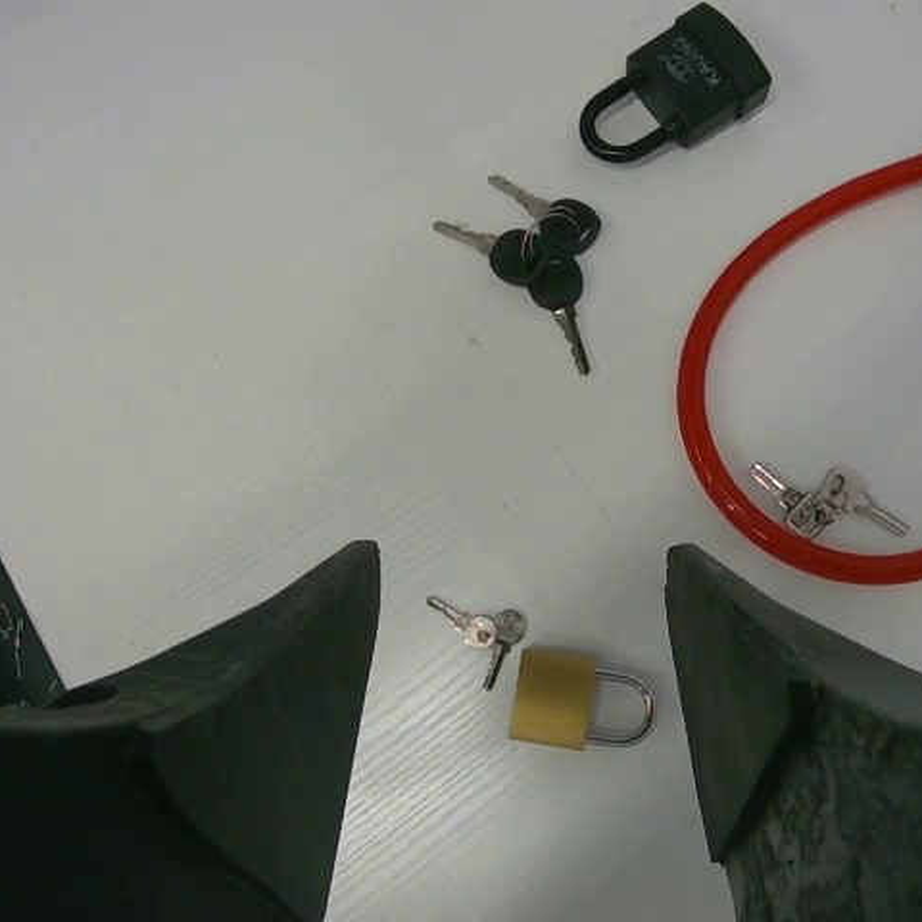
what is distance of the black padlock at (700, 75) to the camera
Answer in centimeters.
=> Around 35.3 centimeters.
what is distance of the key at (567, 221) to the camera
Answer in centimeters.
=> Around 35.4 centimeters.
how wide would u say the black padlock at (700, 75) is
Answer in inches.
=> Best guess: 2.1 inches.
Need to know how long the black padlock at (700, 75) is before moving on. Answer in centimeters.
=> around 8.8 centimeters
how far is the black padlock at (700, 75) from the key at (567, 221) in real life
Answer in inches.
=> 3.7 inches
